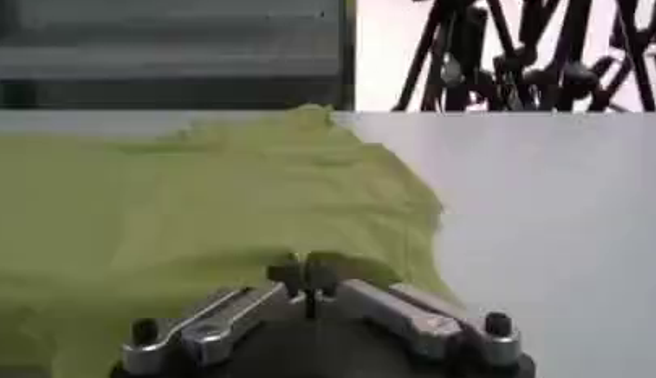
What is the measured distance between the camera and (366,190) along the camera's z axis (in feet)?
1.407

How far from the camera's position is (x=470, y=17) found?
1016mm

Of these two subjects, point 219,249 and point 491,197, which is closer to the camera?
point 219,249

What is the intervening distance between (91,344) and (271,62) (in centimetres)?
81.8

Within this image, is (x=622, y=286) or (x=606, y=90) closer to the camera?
(x=622, y=286)

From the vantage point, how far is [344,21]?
4.272 ft

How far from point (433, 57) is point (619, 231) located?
30.67 inches

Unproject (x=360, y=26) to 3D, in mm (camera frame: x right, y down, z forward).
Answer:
(84, -426, 1377)

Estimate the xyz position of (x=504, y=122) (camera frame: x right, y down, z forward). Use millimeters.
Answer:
(186, -71, 569)

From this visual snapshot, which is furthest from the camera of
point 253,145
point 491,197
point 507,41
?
point 507,41

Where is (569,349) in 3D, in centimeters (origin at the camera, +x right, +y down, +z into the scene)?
(12.9, 8.6, 29.8)

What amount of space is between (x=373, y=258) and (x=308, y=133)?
21.2 centimetres

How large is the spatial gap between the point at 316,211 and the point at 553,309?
0.552ft

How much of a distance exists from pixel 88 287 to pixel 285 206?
0.498ft

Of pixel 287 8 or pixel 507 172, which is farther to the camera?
pixel 287 8

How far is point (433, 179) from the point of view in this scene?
0.458 meters

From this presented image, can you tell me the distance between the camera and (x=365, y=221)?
1.275 ft

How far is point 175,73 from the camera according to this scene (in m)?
1.039

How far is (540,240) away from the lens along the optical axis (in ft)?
1.253

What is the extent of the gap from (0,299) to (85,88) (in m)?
1.221

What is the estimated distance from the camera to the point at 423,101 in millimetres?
1149

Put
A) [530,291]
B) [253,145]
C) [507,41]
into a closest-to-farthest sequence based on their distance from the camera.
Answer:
1. [530,291]
2. [253,145]
3. [507,41]

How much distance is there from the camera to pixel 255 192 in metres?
0.424
